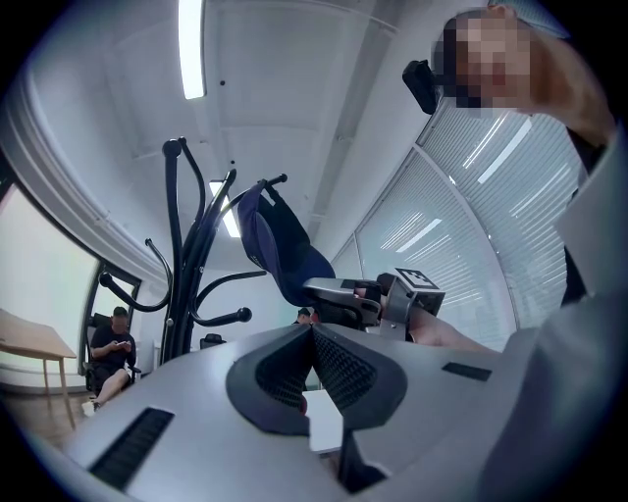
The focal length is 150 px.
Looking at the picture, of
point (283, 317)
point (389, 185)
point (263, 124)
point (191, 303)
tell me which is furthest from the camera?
point (283, 317)

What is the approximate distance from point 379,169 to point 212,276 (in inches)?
150.27

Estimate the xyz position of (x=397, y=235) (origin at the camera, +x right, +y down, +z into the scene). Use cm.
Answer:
(72.9, -12.2, 115.1)

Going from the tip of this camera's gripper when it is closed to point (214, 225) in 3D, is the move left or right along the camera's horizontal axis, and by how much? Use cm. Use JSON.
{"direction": "left", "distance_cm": 20.4}

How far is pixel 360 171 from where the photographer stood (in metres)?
1.699

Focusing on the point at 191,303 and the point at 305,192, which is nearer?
the point at 191,303

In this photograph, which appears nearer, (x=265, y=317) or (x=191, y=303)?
(x=191, y=303)

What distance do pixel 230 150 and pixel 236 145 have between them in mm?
134

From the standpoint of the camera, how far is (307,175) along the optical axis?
90.50 inches

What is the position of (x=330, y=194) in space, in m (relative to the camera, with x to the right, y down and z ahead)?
(0.344, -1.052, 2.688)

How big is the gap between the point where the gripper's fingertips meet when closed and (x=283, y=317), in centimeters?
346.0

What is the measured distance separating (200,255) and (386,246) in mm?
1381

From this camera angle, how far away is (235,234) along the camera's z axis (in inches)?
100.16

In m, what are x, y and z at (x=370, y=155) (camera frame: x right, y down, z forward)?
(0.674, -1.096, 1.474)

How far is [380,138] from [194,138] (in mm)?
2265

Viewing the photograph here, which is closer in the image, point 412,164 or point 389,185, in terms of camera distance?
point 412,164

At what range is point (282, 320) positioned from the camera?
3127mm

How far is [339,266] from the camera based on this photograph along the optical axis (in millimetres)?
2351

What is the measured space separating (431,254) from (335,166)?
6.513ft

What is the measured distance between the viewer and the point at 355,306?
0.610ft

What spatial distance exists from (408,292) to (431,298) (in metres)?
0.046

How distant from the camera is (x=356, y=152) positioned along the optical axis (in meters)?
1.766

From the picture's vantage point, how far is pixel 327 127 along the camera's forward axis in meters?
1.581

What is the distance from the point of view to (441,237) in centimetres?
76.9

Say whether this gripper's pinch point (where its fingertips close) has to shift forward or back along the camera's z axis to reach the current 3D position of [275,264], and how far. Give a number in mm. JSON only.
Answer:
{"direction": "forward", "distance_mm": 90}

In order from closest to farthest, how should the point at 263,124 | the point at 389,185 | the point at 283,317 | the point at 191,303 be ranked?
the point at 191,303, the point at 389,185, the point at 263,124, the point at 283,317

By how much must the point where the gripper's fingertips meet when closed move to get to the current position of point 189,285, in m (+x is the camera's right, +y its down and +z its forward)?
(-0.206, 0.005, 0.088)
